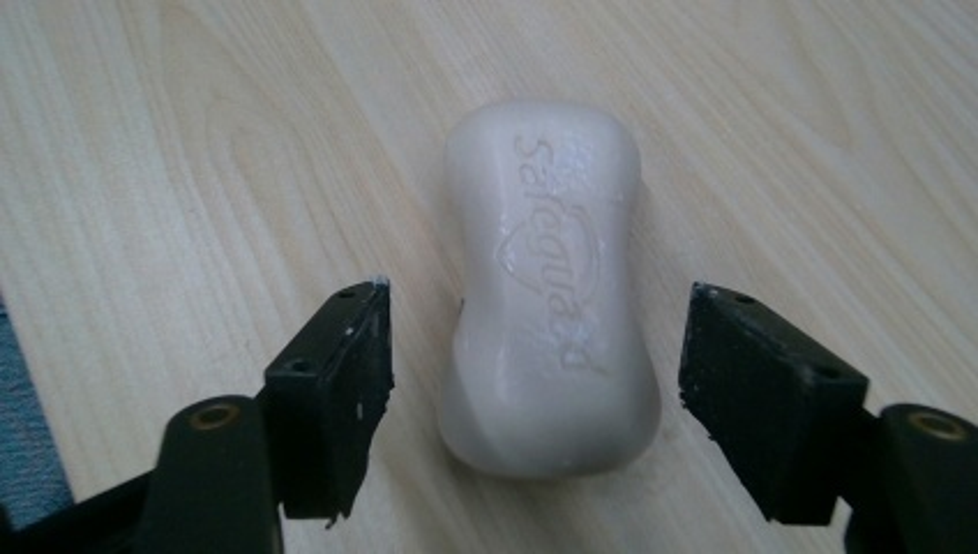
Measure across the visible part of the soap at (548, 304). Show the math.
Actual span ≈ 9.0 cm
Opposite edges: (548, 102), (548, 478)
Span in the image = 478 - 102 = 376 px
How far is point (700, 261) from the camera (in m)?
0.148
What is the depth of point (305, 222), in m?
0.142
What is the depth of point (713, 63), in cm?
16.6
